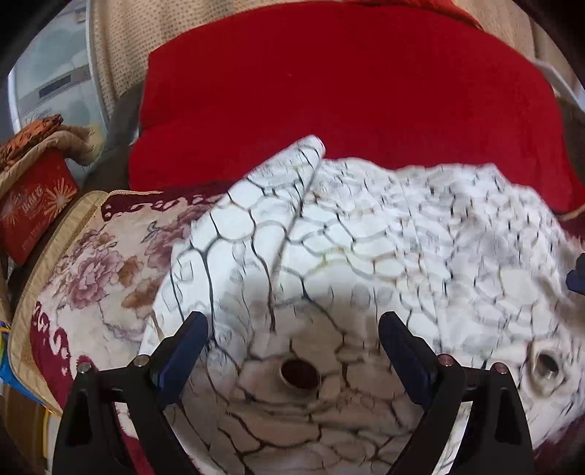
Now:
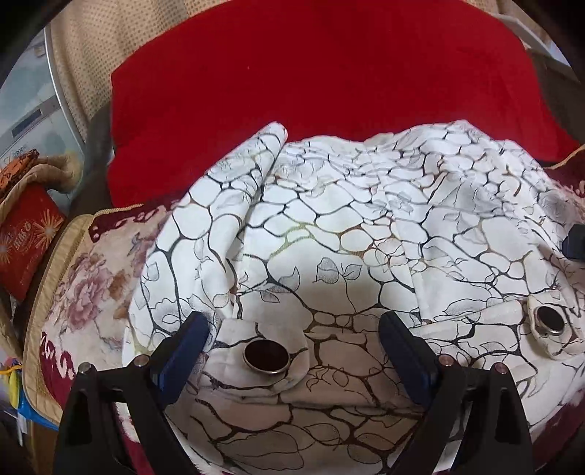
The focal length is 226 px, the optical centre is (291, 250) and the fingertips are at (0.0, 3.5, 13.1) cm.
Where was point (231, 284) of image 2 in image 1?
[268, 295]
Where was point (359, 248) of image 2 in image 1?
[393, 273]
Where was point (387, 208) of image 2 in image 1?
[416, 242]
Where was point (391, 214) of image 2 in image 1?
[419, 249]
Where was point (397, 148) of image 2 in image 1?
[428, 184]
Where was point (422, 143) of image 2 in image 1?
[453, 183]
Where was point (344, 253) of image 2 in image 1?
[377, 279]
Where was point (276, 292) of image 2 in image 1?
[309, 310]
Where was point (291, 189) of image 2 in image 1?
[330, 209]
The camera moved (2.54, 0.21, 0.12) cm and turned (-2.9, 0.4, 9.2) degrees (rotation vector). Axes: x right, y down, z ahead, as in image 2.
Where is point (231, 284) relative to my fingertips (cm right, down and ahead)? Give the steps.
In image 1: (268, 295)
Lens distortion: small
With the camera's turn undone = (268, 295) rotated by (2.9, -0.4, -9.2) degrees = (273, 286)
Parallax in x = 273 − 231 = 42 px
Pixels from centre = 273 − 291 = -18 px
Depth = (focal length × move right − pixels from centre × move ahead) ÷ parallax = (226 × 2.54 − (-18) × 0.12) ÷ 42 = (574.04 − (-2.16)) ÷ 42 = 576.2 ÷ 42 = 13.7 cm
Right of the camera ≈ -3.8 cm
Down from the camera ≈ 2.1 cm
From the fingertips = (right, down, depth) − fingertips = (-3.8, 2.1, 13.7) − (0.0, 3.5, 13.1) = (-3.8, -1.4, 0.6) cm
Between the fingers? maybe
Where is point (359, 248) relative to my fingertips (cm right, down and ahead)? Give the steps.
In image 1: (393, 273)
Lens distortion: too large to triangulate
Depth ≈ 14.8 cm
Right of the camera ≈ 4.6 cm
Down from the camera ≈ -0.1 cm
From the fingertips = (right, down, depth) − fingertips = (4.6, -0.1, 14.8) − (0.0, 3.5, 13.1) = (4.6, -3.6, 1.7) cm
Between the fingers? no
